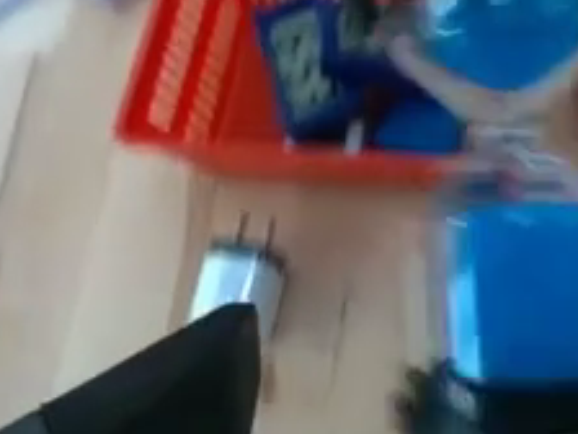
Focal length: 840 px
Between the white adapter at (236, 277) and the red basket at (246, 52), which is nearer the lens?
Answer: white adapter
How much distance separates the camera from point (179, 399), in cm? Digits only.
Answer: 8.2
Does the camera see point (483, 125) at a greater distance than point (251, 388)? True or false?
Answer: True
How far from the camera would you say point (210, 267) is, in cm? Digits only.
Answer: 33.8
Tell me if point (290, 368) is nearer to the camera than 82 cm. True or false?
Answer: True
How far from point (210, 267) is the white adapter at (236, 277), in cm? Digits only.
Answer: 1.3
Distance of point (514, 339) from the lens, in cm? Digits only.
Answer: 12.1
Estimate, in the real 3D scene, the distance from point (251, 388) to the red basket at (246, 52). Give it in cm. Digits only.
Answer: 31.1
